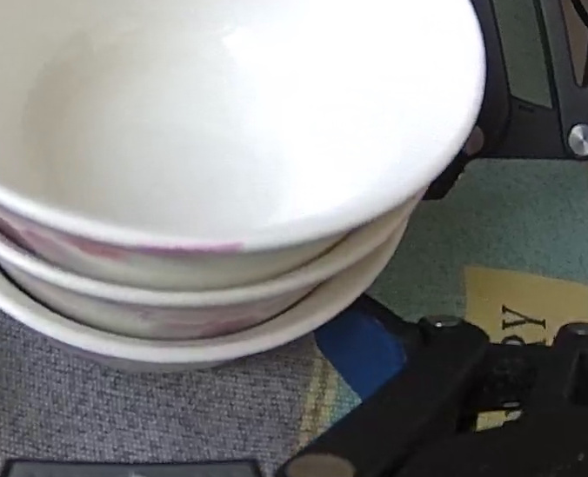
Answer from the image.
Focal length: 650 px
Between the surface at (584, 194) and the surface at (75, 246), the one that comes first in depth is the surface at (75, 246).
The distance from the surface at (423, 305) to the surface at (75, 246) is 13.2 centimeters.
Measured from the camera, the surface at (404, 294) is 19.4 centimeters away.
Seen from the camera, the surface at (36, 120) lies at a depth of 13.7 centimeters.
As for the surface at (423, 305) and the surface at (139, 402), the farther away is the surface at (423, 305).
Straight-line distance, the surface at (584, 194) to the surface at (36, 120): 20.1 centimeters.
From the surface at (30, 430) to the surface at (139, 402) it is 2.7 centimeters.
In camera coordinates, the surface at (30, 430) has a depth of 13.9 centimeters.
